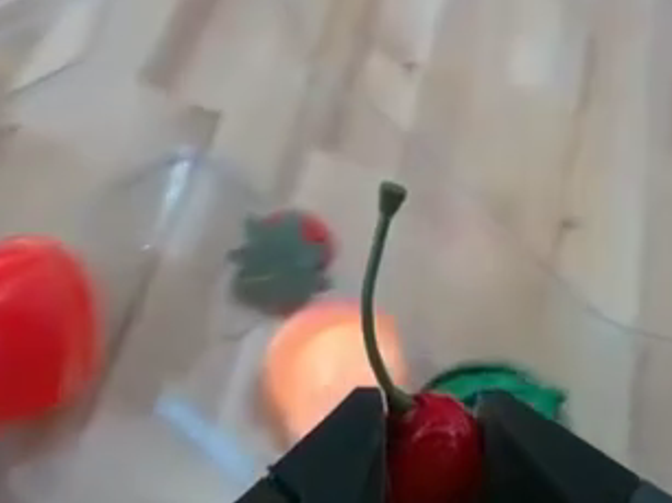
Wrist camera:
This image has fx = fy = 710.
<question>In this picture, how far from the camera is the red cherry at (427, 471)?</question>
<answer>Roughly 9.4 centimeters.</answer>
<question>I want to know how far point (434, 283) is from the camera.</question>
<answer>Roughly 32.7 centimeters.</answer>
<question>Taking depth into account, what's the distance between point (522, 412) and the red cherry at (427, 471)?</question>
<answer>Roughly 1.5 centimeters.</answer>
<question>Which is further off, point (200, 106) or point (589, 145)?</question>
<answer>Point (589, 145).</answer>
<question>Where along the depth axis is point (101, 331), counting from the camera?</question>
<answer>Roughly 27.8 centimeters.</answer>
